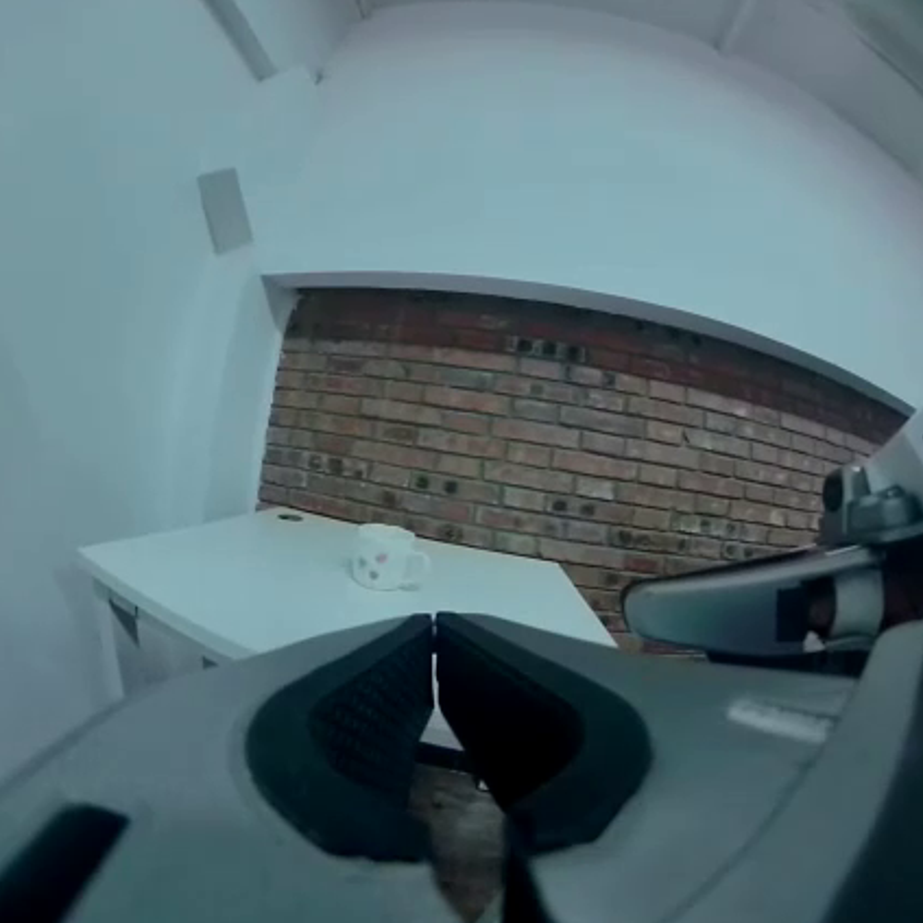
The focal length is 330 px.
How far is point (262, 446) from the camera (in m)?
0.948
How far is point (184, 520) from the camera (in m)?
0.771
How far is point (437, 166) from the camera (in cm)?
69.6
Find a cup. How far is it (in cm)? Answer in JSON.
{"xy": [387, 557], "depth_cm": 49.4}
